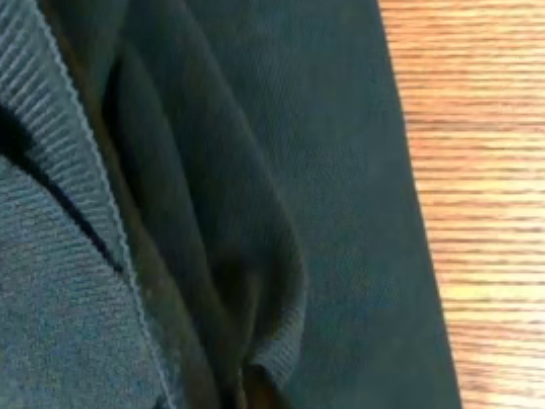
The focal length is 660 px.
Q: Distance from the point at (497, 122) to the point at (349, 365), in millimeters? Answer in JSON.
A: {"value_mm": 77}
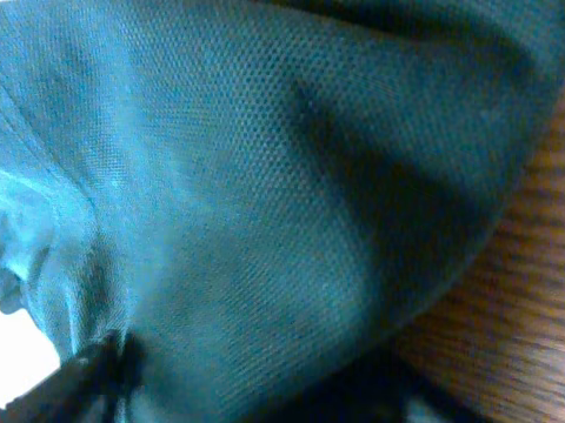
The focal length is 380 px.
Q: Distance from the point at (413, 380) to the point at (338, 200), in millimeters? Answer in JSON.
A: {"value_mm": 35}
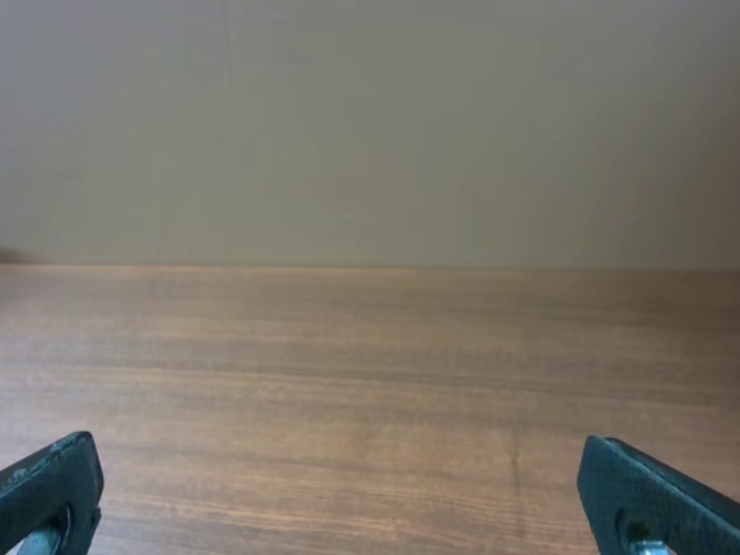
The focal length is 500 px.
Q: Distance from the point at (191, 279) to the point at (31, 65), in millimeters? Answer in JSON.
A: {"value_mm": 308}
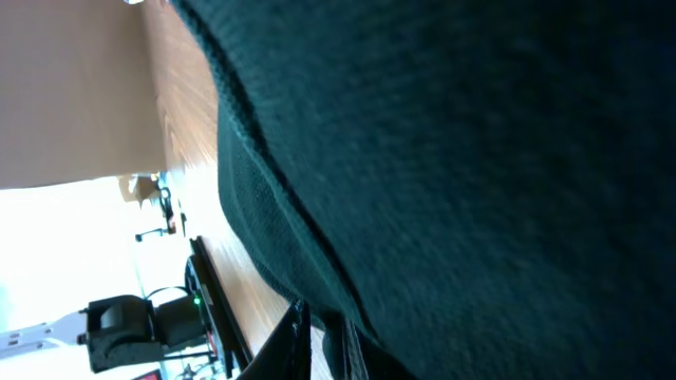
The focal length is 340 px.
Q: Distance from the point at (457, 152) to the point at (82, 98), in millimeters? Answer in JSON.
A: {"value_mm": 918}
